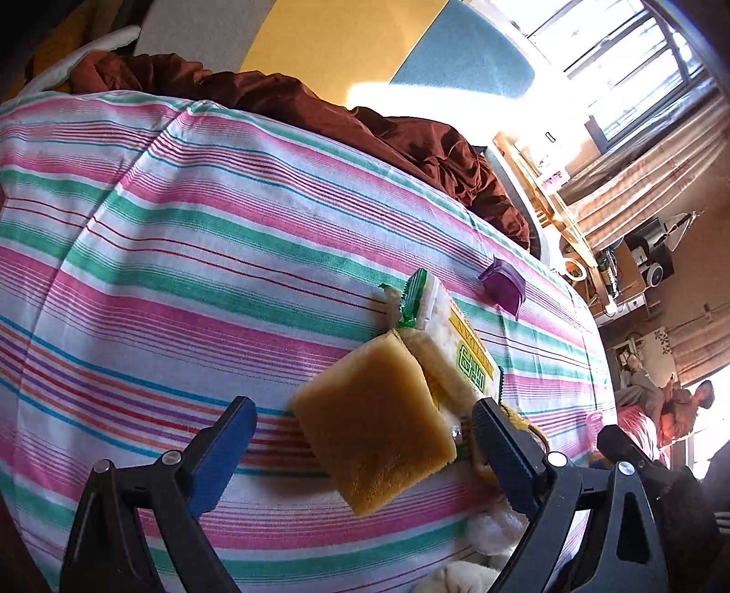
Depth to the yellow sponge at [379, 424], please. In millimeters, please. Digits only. 105
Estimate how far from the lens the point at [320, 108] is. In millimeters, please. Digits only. 230
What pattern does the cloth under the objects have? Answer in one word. Striped
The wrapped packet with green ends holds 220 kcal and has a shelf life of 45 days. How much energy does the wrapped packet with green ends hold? The wrapped packet holds 220 kcal.
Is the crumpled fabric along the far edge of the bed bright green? No, it's reddish brown.
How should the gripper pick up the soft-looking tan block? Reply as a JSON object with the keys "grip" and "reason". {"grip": "close gently on two opposite sides", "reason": "it looks soft and could be squashed or torn"}
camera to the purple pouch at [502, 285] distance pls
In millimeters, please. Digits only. 258
